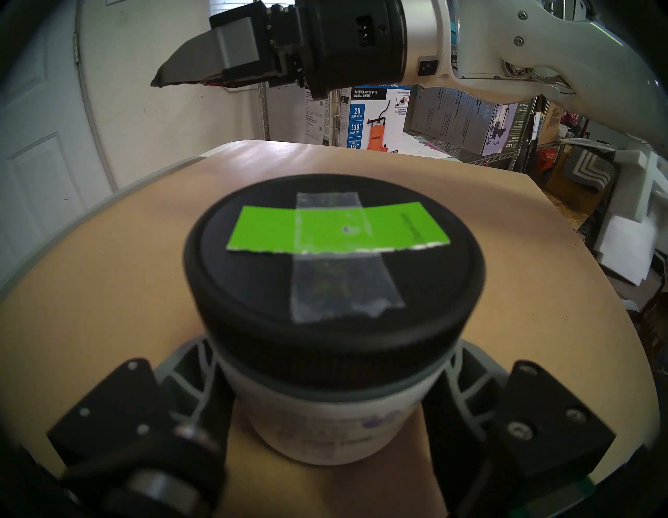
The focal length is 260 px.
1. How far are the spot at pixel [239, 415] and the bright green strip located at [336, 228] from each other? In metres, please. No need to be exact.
0.09m
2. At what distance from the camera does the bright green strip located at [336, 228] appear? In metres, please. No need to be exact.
0.07m
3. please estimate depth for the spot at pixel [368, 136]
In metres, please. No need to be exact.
0.66m
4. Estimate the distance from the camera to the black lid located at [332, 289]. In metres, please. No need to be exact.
0.05m
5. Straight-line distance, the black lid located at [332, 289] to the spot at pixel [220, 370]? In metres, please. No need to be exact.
0.06m
